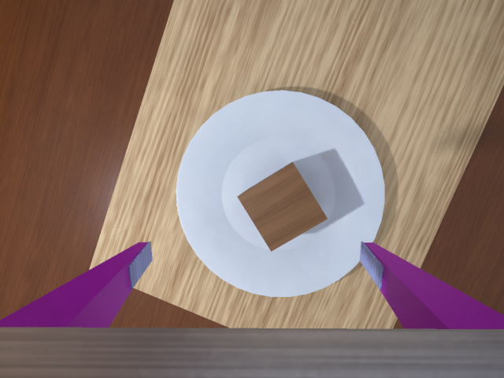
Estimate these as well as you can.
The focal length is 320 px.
The axial distance from the jaws to the spot at 483,149 is 19.1 centimeters.
The straight-line distance between the gripper tips and the plate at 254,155 is 20.7 centimeters.
In the left-right direction, the block is displaced from the claw by 2.4 centimeters right.
The planar move that aligns the end effector with the spot at 483,149 is 22.7 centimeters right and 2.4 centimeters up.
The camera's distance to the spot at 83,183 comes out to 36.6 centimeters.
